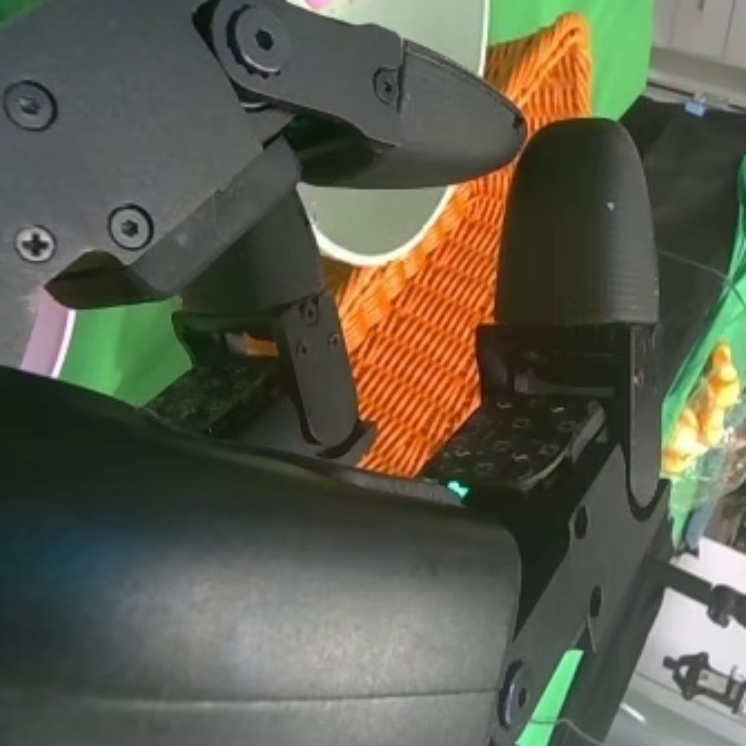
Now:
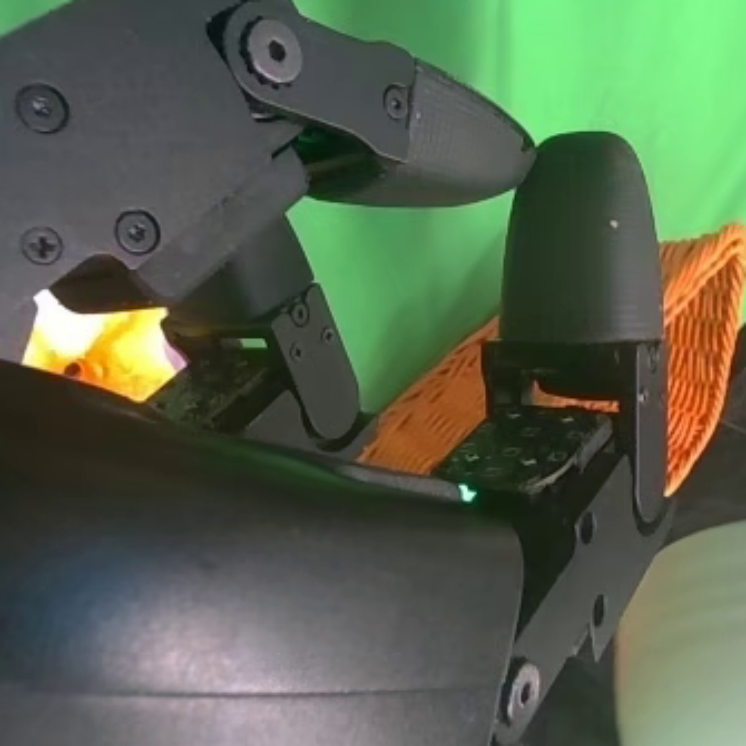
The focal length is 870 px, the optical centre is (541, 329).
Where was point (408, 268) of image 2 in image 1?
hidden
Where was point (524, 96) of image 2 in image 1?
out of view
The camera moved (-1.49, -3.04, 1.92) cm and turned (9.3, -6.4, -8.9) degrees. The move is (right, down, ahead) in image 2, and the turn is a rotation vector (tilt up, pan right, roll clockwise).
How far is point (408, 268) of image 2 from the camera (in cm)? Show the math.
In image 1: hidden, so can't triangulate
Depth by eye ≈ 39.0 cm
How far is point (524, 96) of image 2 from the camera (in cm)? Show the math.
In image 1: out of view, so can't triangulate
Depth by eye ≈ 39.7 cm
